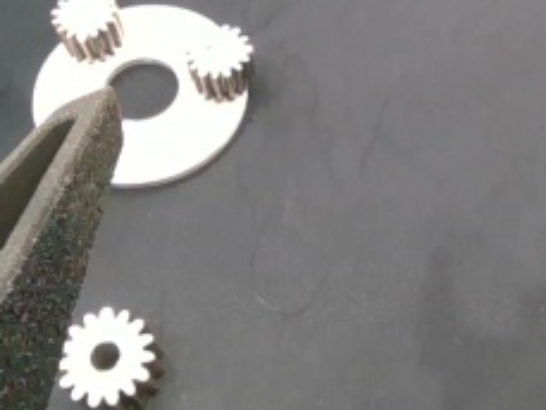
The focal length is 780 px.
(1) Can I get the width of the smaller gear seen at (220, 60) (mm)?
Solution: Just about 42 mm.
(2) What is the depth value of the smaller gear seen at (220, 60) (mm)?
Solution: 486 mm, roughly.
